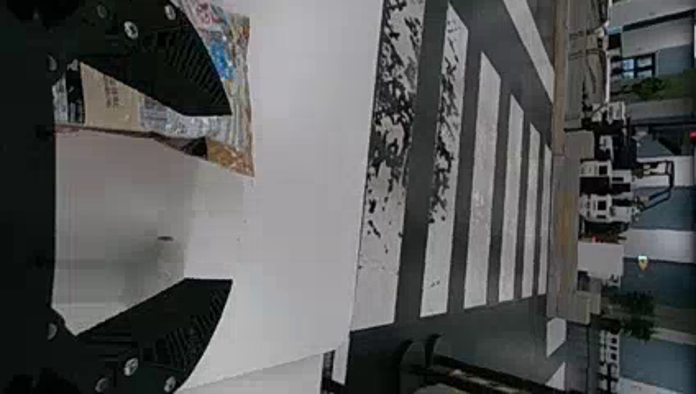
Let me know the depth of the surface at (557,151). Round it. -> approx. 575 centimetres
Determine whether the surface at (365,92) is positioned farther from the camera than the surface at (230,123). -> yes
Say the depth of the surface at (675,148). Round it. -> approx. 501 centimetres
Estimate the camera's range to the surface at (634,138). Round it. -> approx. 815 centimetres
Give an estimate of the distance between the surface at (675,148) and the surface at (66,184). Round it. -> approx. 676 centimetres
How far away from the viewer does the surface at (242,229) sit? Round it. -> approx. 40 centimetres
Report the depth value at the surface at (66,184). Round it. -> approx. 28 centimetres
How far is the surface at (634,138) located from the surface at (242,229)? Round it. -> approx. 1027 centimetres
